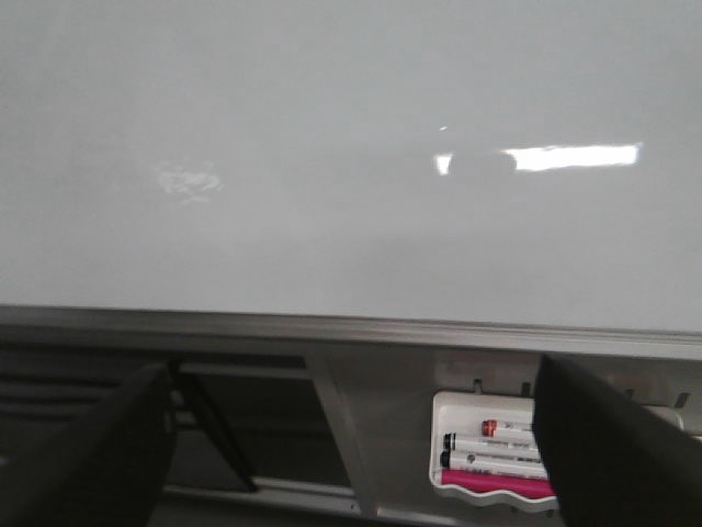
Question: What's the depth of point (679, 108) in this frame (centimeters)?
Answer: The camera is 30.9 centimeters from point (679, 108).

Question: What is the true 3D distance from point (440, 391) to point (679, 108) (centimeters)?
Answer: My estimate is 29.2 centimeters.

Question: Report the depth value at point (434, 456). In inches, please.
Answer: The depth is 17.8 inches.

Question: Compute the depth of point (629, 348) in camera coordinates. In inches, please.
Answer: That's 13.4 inches.

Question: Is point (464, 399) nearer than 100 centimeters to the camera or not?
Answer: Yep

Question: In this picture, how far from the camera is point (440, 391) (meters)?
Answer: Somewhere near 0.484 meters.

